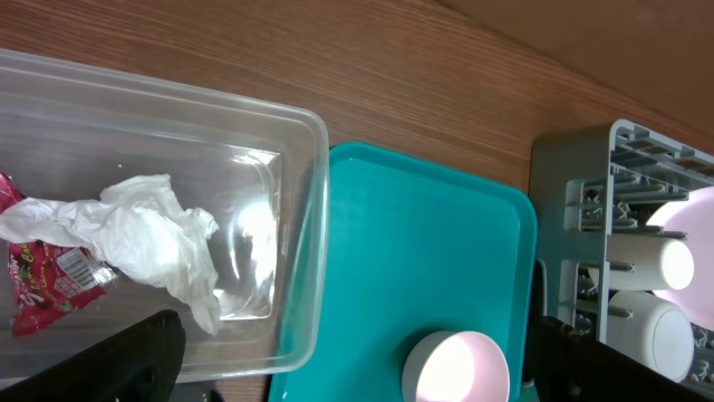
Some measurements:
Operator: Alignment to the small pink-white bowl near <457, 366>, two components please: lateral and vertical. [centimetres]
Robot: 11.5 centimeters to the right and 28.1 centimeters down, roughly.
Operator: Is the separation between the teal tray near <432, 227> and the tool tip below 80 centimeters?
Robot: Yes.
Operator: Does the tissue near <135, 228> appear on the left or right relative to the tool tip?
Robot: I'd say left.
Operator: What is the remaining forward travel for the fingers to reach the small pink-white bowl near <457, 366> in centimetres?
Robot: It's 21.9 centimeters.
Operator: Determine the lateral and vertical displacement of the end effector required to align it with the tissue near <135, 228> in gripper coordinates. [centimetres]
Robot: The sideways and vertical offset from the gripper's axis to the tissue near <135, 228> is 15.9 centimeters to the left and 5.8 centimeters down.
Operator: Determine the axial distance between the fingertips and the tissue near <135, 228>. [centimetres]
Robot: About 15.2 centimeters, forward only.
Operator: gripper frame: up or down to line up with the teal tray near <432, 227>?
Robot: In the gripper's own frame, pointing straight at the teal tray near <432, 227> requires the gripper to move down.
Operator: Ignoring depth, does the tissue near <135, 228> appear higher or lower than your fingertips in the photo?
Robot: The tissue near <135, 228> is higher in the photo.
